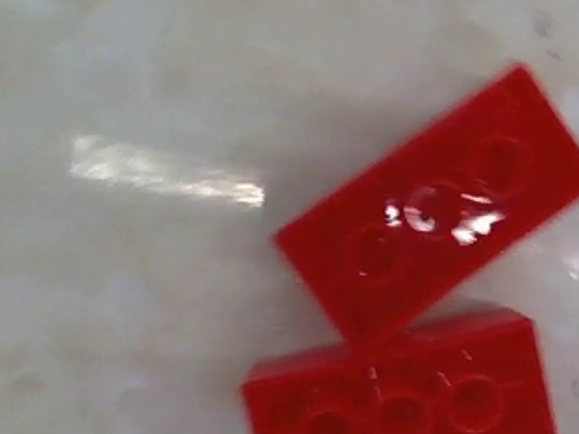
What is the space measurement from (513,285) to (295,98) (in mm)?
69

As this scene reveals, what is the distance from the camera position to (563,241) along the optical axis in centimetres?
17.1

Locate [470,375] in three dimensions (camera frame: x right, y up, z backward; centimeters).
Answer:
(3.9, -3.4, -15.1)

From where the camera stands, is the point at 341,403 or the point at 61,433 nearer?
the point at 341,403

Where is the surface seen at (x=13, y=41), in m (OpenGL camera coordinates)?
(-0.064, 0.041, -0.176)

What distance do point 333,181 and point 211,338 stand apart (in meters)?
0.048

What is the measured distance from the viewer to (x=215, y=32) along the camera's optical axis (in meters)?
0.174

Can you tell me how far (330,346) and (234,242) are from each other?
34 millimetres

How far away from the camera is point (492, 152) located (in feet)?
0.493

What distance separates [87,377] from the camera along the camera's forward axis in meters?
0.177

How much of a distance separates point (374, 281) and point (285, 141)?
4.3 cm

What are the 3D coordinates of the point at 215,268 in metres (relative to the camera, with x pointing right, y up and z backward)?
(-0.017, -0.013, -0.175)

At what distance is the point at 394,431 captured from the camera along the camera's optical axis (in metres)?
0.152

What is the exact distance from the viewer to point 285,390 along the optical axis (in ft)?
0.499

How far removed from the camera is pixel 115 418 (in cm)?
17.7

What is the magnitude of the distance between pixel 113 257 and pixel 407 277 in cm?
7.1

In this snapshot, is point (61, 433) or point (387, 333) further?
point (61, 433)

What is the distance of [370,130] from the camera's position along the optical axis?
0.568ft

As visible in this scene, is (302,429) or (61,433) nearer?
(302,429)

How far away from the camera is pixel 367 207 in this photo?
5.96 inches

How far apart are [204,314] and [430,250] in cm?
5.8
